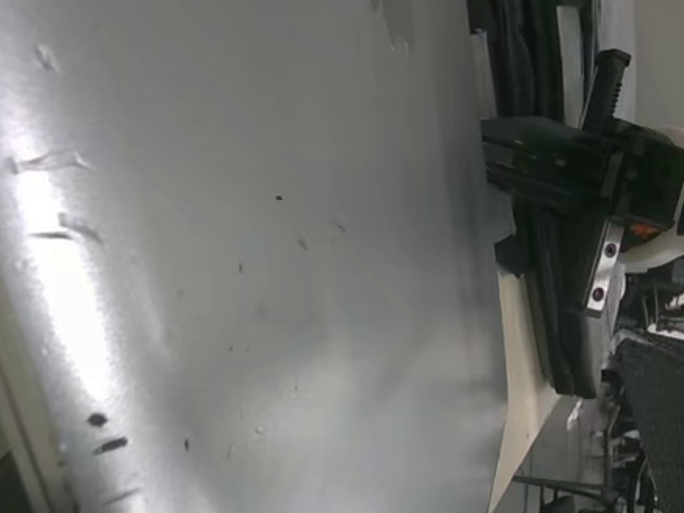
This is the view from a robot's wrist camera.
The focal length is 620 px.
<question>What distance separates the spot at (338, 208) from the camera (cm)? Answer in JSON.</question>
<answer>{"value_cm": 11.0}</answer>
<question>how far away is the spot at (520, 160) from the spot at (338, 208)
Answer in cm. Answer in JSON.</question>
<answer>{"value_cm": 17.5}</answer>
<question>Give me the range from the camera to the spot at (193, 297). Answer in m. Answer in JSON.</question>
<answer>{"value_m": 0.075}</answer>
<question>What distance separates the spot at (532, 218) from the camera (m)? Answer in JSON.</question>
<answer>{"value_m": 0.311}</answer>
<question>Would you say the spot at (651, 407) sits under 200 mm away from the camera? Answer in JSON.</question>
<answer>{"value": true}</answer>
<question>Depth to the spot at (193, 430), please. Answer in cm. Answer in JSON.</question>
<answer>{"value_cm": 7.2}</answer>
